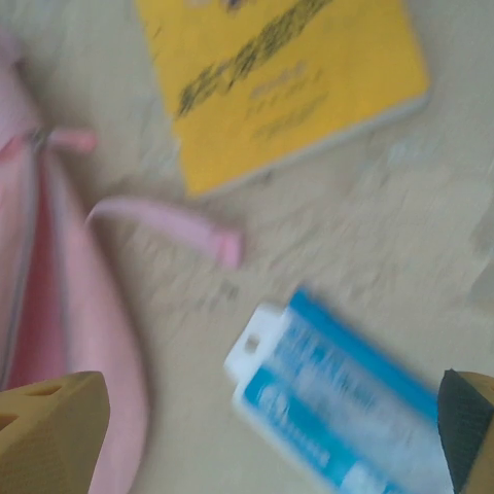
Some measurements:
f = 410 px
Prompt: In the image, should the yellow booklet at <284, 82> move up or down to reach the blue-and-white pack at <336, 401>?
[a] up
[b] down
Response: [b] down

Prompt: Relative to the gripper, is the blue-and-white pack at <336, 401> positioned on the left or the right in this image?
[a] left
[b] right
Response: [b] right

